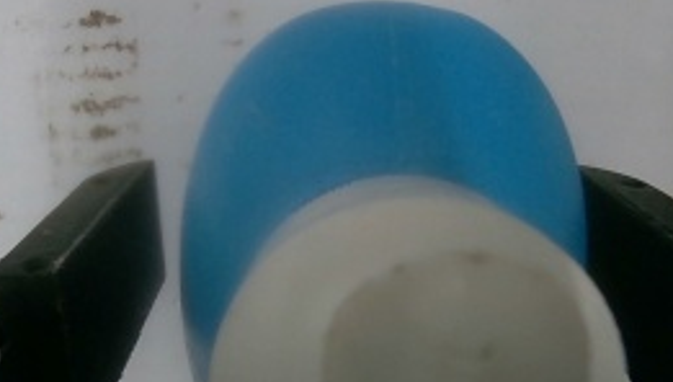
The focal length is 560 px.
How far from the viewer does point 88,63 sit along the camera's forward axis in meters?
0.22

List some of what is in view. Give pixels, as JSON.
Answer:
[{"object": "blue bottle", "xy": [388, 243]}]

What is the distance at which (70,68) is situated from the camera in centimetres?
21.9

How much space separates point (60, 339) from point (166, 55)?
168 millimetres

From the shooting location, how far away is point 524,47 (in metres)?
0.22

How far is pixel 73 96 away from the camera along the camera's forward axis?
0.725ft

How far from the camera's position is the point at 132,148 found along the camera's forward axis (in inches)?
8.87

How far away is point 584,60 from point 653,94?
0.102ft

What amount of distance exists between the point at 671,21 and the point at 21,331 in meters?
0.24

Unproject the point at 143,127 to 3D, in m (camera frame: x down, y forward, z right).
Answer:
(-0.026, 0.224, -0.079)

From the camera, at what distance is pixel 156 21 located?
0.22m

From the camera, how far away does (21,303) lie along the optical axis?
0.228ft

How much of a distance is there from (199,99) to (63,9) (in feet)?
0.21

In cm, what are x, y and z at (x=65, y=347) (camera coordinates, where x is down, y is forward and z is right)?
(2.1, 7.2, -3.6)

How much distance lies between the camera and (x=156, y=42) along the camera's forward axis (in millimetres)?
218
